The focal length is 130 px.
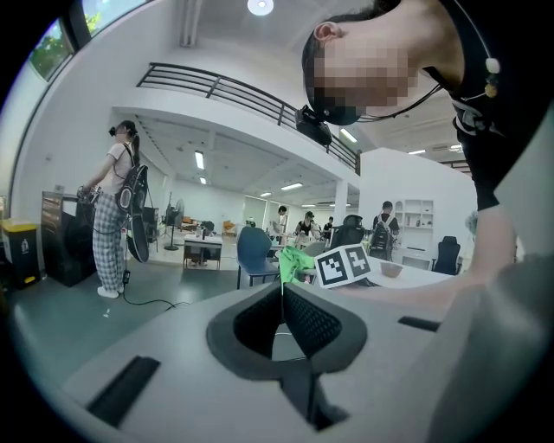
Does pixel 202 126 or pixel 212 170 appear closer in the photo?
pixel 202 126

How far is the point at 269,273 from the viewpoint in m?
1.21

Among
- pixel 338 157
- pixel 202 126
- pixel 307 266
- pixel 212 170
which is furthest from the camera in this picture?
pixel 212 170

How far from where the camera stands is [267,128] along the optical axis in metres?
2.08

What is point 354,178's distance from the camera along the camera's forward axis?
3446 millimetres

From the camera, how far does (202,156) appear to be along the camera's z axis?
2.70 meters

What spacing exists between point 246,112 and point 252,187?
3619 millimetres

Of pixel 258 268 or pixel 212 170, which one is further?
pixel 212 170

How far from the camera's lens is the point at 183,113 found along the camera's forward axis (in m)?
1.40

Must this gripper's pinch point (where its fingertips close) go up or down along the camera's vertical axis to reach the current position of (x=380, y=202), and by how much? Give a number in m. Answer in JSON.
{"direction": "up", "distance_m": 0.472}

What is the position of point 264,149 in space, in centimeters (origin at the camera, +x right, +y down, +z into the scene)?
(-31.6, -157.7, 275.0)

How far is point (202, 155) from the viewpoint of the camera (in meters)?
2.63

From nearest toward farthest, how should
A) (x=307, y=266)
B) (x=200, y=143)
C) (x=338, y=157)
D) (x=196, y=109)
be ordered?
(x=307, y=266), (x=196, y=109), (x=200, y=143), (x=338, y=157)

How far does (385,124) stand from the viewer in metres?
3.88

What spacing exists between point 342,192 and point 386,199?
1.22 m

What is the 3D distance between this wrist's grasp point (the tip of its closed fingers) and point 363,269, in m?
0.17

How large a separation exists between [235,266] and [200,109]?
286.8 cm

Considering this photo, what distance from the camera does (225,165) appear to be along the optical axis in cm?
392.5

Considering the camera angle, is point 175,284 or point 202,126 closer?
point 175,284

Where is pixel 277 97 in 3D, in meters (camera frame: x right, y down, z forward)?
(-0.022, -2.817, 2.375)

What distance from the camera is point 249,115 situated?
6.219 ft

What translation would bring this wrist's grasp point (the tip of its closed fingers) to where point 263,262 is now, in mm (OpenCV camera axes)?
(-182, 469, 1377)

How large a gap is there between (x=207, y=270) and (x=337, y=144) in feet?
14.20

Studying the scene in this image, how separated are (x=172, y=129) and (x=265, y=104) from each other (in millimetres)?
2062

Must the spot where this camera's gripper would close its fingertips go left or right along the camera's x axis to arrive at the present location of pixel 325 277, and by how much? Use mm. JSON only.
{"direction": "right", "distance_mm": 79}

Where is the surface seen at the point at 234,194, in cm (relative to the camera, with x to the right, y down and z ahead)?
(-203.7, -111.9, 577.8)

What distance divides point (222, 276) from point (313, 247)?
142.4cm
